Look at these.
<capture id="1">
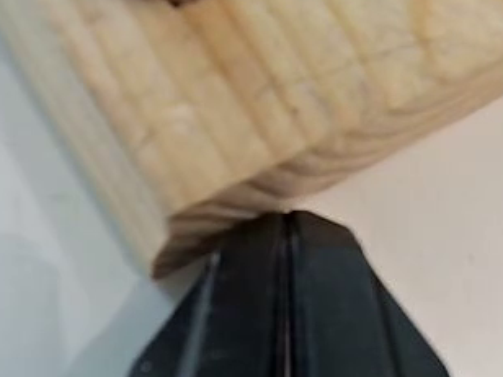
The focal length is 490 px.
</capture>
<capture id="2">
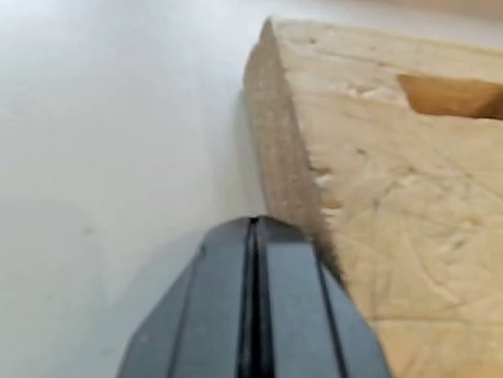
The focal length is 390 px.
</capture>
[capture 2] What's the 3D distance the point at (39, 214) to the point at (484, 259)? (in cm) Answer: about 10.7 cm
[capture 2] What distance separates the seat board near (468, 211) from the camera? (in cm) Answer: about 9.8 cm
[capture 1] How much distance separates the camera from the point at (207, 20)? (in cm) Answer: about 8.5 cm
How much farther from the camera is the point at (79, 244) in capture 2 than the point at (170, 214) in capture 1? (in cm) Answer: 2.1 cm
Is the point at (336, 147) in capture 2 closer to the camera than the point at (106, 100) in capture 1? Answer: no
